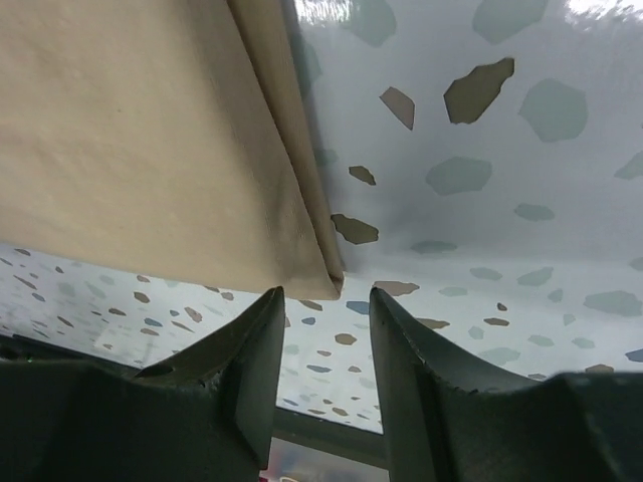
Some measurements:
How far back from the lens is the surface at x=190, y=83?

That's 10.0 cm.

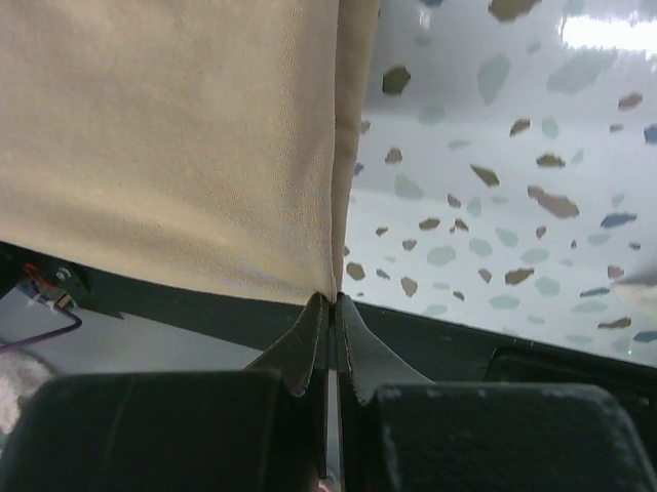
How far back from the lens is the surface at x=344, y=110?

That's 20.5 cm.

